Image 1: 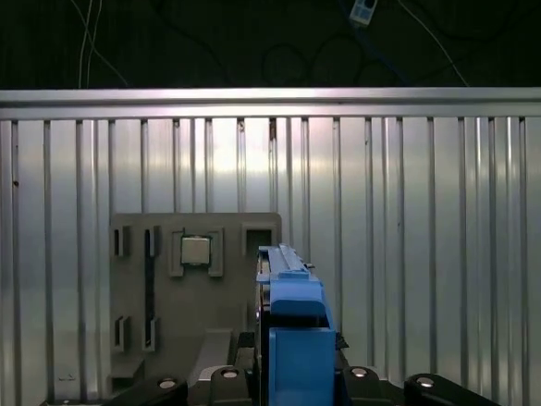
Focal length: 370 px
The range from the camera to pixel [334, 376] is 4.6 in.
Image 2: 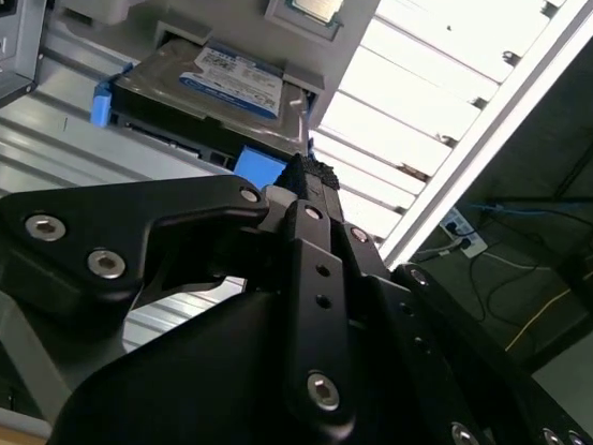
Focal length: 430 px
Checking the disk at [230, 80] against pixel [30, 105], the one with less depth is the disk at [230, 80].
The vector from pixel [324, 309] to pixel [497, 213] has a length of 57.0 in.
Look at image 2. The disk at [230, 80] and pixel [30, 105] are 8.6 in apart.
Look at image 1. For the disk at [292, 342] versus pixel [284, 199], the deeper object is pixel [284, 199].
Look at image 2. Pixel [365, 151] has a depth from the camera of 15.2 in.
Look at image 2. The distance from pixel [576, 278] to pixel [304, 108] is 55.6 in.
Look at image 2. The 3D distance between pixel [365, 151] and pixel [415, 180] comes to 2.3 in.
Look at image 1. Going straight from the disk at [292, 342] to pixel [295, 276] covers 1.0 in.
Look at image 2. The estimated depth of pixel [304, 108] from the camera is 11.0 in.
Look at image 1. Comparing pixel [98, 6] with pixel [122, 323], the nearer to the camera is pixel [122, 323].
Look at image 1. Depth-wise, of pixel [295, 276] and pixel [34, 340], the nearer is pixel [295, 276].
